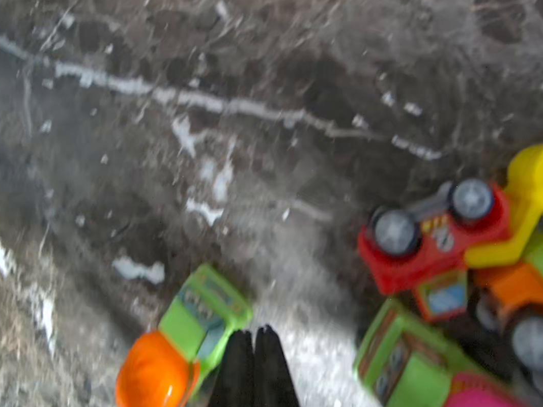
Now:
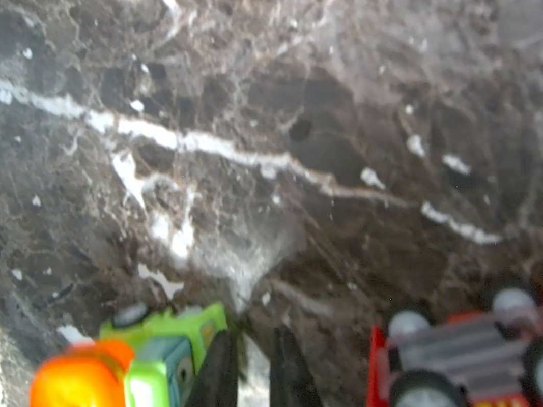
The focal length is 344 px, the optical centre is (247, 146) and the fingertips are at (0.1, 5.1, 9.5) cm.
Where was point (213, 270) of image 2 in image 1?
[246, 198]
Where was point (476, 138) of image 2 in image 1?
[424, 92]
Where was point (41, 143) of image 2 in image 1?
[113, 115]
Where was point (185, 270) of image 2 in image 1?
[224, 201]
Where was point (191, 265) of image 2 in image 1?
[229, 196]
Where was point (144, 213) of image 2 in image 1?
[194, 161]
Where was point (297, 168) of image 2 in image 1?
[309, 119]
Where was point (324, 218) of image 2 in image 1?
[327, 152]
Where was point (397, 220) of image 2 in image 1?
[376, 149]
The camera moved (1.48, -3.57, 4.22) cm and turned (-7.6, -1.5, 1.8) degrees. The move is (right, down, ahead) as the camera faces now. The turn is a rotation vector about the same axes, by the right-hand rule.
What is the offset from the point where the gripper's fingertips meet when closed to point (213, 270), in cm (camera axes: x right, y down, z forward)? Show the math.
Match in image 1: (246, 198)
Lens distortion: small
Without the rotation = (246, 198) rotated by (7.6, 1.5, -1.8) degrees = (256, 152)
Parallax in y = 152 - 270 = -118 px
Pixels from centre = 152 - 146 = 6 px
Depth = (focal length × move down - pixels from centre × move ahead) / parallax = (344 × (-3.57) - 6 × 4.22) / (-118) = (-1228.08 - 25.32) / (-118) = -1253.4 / (-118) = 10.6 cm
Right of the camera ≈ -1.1 cm
Down from the camera ≈ 3.6 cm
From the fingertips = (right, down, depth) - fingertips = (-1.1, 3.6, 10.6) - (0.1, 5.1, 9.5) = (-1.2, -1.5, 1.1) cm
Between the fingers? no
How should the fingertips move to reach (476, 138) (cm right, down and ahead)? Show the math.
Match in image 1: (424, 92)
Lens distortion: small
Without the rotation = (424, 92) rotated by (7.6, 1.5, -1.8) degrees = (439, 37)
Parallax in y = 37 - 138 = -101 px
Pixels from centre = 37 - 146 = -109 px
Depth = (focal length × move down - pixels from centre × move ahead) / parallax = (344 × (-3.57) - (-109) × 4.22) / (-101) = (-1228.08 - (-459.98)) / (-101) = -768.1 / (-101) = 7.6 cm
Right of the camera = (x - centre x) × depth / focal length = (476 - 247) × 7.6 / 344 = 5.1 cm
Down from the camera = (y - centre y) × depth / focal length = (138 - 146) × 7.6 / 344 = -0.2 cm
From the fingertips = (right, down, depth) - fingertips = (5.1, -0.2, 7.6) - (0.1, 5.1, 9.5) = (5.0, -5.3, -1.9) cm
Between the fingers? no
